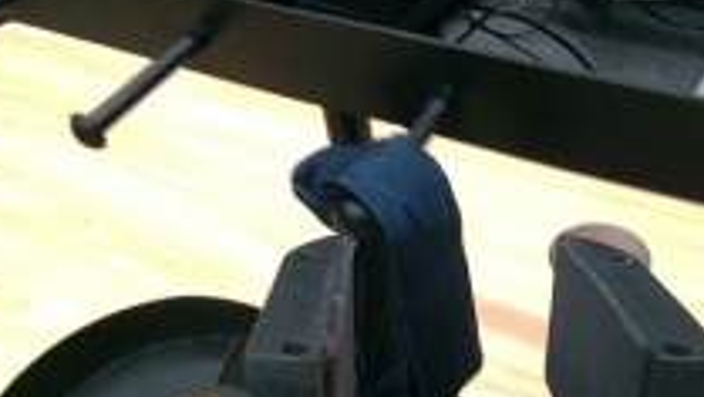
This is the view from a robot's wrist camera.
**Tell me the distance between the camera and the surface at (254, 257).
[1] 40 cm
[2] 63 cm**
1

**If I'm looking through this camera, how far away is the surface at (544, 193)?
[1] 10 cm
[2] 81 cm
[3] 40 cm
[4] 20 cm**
3

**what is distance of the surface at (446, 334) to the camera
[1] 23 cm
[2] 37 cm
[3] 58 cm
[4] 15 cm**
4

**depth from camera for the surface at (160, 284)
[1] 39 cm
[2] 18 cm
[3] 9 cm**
1

